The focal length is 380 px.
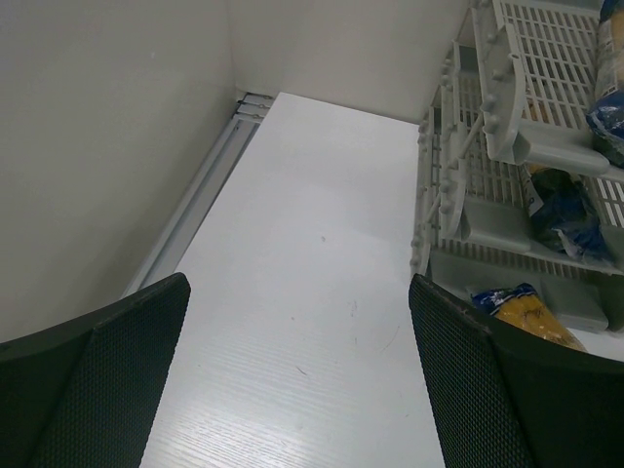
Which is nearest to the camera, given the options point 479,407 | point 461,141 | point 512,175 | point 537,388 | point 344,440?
point 537,388

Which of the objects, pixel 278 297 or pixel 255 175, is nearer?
pixel 278 297

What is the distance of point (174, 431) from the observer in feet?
1.15

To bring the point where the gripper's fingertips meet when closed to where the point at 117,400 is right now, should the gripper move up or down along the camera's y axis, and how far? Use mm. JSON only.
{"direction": "down", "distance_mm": 25}

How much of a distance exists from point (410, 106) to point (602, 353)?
0.44 metres

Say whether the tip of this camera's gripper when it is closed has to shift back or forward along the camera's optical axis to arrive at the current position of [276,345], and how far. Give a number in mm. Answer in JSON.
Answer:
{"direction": "forward", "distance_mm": 258}

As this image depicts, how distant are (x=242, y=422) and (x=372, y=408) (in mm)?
127

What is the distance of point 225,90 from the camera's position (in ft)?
2.09

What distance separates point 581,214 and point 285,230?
0.32 metres

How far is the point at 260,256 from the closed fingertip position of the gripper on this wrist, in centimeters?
32.7

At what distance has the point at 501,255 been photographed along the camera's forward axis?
0.49 m

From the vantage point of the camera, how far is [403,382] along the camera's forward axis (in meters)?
0.39

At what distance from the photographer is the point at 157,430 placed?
0.35 m

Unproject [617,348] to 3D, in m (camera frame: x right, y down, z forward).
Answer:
(0.350, 0.127, 0.433)

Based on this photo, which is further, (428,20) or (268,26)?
(268,26)

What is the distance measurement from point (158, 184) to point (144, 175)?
0.04 meters

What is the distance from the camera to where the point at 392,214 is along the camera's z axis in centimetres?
52.9

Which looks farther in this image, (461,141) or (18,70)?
(461,141)

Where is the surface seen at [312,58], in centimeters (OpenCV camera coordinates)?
(0.1, -28.6, 60.8)

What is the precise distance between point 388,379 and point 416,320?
0.29 meters

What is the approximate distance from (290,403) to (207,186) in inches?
12.75

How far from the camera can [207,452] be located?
34.3cm

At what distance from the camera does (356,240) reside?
498 millimetres

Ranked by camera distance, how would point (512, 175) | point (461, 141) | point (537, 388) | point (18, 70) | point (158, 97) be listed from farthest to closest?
point (158, 97) → point (512, 175) → point (461, 141) → point (18, 70) → point (537, 388)

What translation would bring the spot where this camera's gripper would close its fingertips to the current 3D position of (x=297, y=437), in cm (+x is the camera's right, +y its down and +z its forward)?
(-0.7, 17.0, 20.7)

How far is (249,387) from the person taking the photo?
0.38 metres

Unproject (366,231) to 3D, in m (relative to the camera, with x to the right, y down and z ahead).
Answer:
(0.071, -0.008, 0.508)
